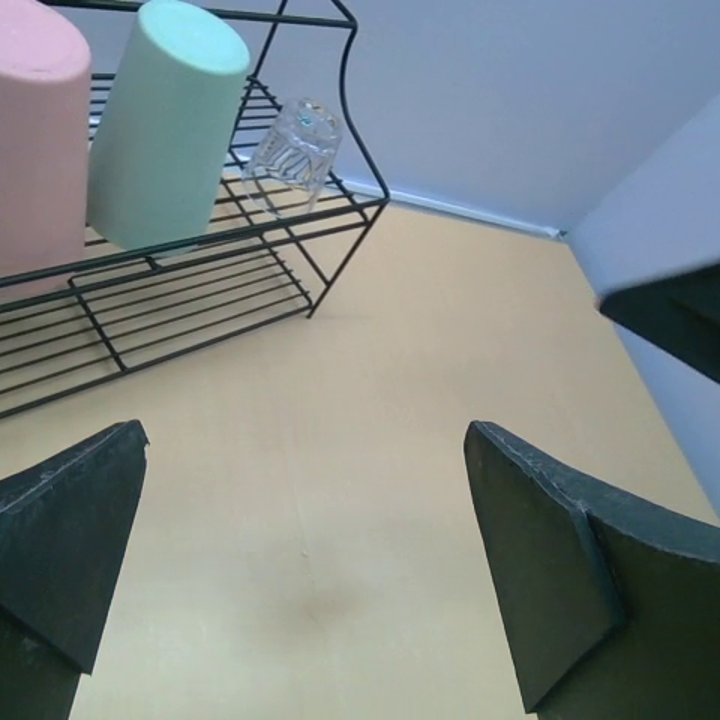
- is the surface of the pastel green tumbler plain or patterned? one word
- Plain
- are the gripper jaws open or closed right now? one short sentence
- The gripper jaws are open.
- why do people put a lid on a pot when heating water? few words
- Traps heat, boils faster
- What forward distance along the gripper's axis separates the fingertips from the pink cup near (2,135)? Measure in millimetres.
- About 148 millimetres
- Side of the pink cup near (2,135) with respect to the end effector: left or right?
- Left
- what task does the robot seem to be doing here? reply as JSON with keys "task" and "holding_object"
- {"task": "placing or picking up drinkware at a wire rack", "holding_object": false}
